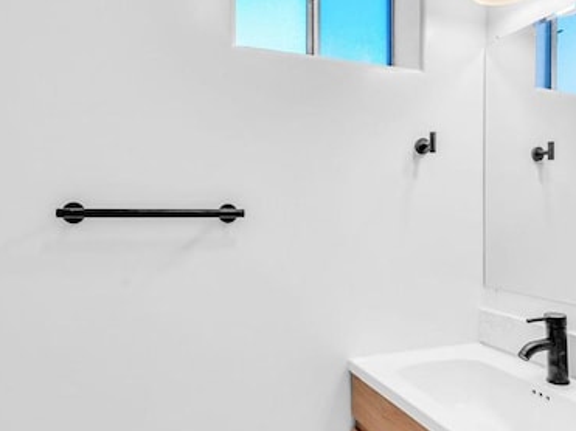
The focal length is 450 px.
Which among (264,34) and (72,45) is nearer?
(72,45)

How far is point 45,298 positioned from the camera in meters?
1.17

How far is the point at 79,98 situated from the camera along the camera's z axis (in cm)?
119

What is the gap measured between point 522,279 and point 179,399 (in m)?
1.10

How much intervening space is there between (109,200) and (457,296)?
114 cm

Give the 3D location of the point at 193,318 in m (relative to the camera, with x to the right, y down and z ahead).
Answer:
(-0.26, 0.29, 1.27)

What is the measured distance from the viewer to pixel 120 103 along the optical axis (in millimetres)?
1220

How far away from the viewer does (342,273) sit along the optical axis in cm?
141

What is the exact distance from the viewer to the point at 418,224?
148cm

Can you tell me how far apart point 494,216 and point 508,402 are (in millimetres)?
593

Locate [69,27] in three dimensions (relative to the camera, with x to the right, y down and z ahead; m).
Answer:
(-0.55, -0.48, 1.18)

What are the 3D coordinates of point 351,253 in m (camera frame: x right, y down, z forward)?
(0.20, 0.12, 1.42)

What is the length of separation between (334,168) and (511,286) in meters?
0.70

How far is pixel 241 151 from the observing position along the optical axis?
1.31m

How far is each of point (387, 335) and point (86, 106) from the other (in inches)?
43.4

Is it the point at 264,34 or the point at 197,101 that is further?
the point at 264,34

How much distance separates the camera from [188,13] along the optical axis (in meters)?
1.27

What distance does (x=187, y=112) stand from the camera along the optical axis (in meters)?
1.27

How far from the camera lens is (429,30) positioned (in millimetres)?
1493

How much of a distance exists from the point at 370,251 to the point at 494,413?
586 mm
